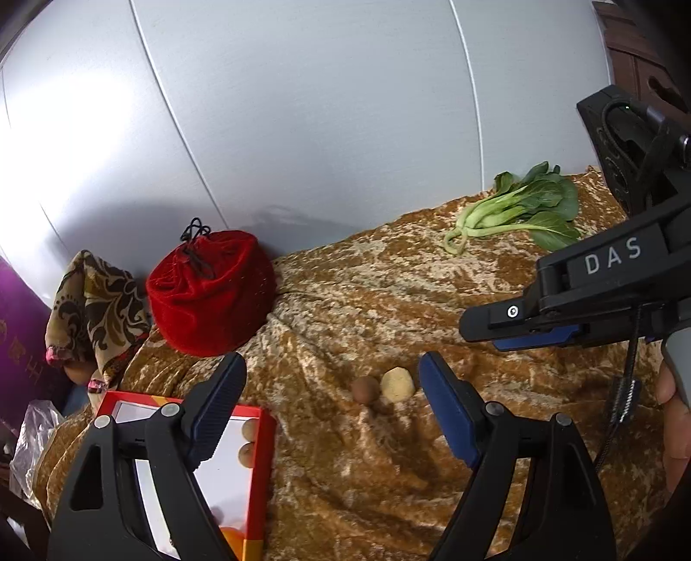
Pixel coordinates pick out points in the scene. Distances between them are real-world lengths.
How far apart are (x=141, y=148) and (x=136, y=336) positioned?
0.917 ft

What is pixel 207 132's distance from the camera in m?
0.274

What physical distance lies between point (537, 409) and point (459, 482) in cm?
8.2

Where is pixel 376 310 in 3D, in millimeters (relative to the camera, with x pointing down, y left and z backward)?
(28, -45, -270)

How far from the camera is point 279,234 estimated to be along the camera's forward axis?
1.256 feet

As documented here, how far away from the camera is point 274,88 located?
0.250 meters

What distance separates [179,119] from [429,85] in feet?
1.062

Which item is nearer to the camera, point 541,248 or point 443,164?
point 541,248

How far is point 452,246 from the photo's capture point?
1.012 feet

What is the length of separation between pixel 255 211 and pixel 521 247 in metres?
0.357

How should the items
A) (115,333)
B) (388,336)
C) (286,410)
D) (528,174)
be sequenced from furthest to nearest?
1. (115,333)
2. (528,174)
3. (388,336)
4. (286,410)

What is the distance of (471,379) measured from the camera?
0.628 feet

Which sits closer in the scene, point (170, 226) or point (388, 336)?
point (388, 336)

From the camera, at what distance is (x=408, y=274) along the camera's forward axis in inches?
11.53

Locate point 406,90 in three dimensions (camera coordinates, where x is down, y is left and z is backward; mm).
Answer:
(-239, -91, -258)

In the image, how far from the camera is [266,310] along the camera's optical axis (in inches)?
12.08

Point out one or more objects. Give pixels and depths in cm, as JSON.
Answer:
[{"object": "red box", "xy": [259, 466], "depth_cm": 16.3}, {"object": "gold cloth", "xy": [354, 294], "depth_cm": 27.7}, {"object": "pale fruit", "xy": [397, 384], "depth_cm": 20.0}]

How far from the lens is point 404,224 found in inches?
14.56
